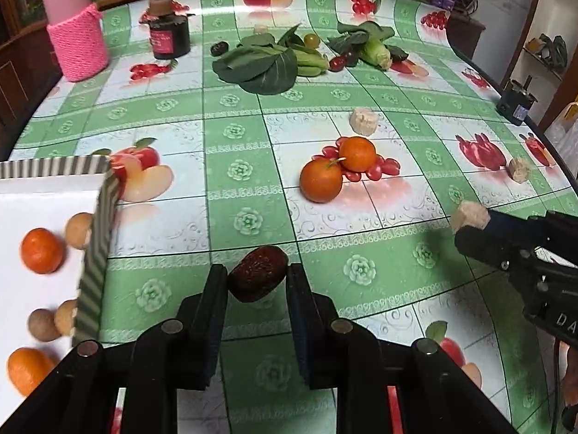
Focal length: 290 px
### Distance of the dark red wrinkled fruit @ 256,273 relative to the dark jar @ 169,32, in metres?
0.356 m

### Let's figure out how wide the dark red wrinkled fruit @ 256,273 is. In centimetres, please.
1.9 cm

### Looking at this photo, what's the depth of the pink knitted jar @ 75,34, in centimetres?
28.0 cm

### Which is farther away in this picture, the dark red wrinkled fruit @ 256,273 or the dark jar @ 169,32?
the dark jar

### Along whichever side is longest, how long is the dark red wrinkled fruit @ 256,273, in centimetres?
2.9 cm

